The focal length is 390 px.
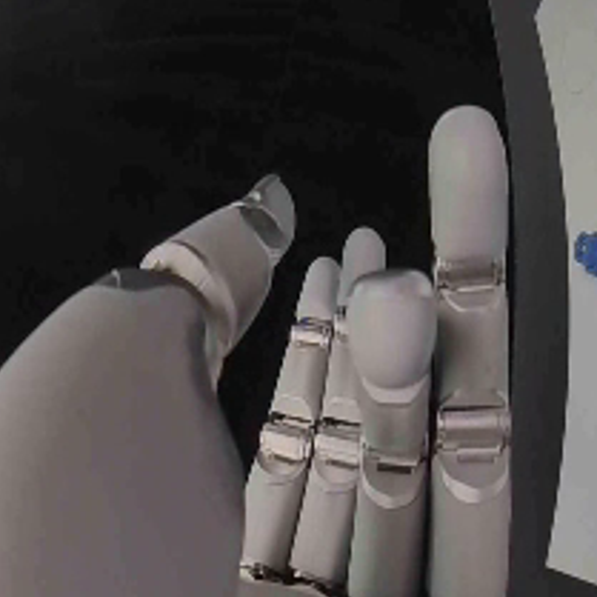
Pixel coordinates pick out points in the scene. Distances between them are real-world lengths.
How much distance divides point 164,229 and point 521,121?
525mm

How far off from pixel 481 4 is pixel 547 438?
752 mm

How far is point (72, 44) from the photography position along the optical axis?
0.779m

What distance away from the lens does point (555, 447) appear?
27.0 cm

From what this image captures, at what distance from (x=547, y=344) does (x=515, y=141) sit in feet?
0.599

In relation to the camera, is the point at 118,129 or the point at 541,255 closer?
the point at 541,255

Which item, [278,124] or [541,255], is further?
[278,124]

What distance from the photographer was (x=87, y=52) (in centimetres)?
76.3

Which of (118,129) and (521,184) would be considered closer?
(521,184)

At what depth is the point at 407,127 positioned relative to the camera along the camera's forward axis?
0.639 metres

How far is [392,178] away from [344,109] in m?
0.134

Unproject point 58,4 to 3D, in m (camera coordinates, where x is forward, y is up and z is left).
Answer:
(0.842, 0.689, 0.623)

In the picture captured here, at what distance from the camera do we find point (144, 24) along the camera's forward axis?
766mm

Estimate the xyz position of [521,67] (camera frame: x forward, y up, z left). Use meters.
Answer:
(0.370, 0.200, -0.246)

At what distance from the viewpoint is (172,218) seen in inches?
24.45

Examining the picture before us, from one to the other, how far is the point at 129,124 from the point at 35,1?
2.143 feet

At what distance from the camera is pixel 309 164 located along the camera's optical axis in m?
0.630

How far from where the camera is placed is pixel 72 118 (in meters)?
0.708

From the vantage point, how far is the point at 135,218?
2.057ft

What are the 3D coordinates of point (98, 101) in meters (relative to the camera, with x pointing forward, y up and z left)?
(0.712, 0.346, 0.402)

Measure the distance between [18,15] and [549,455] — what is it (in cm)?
141.6
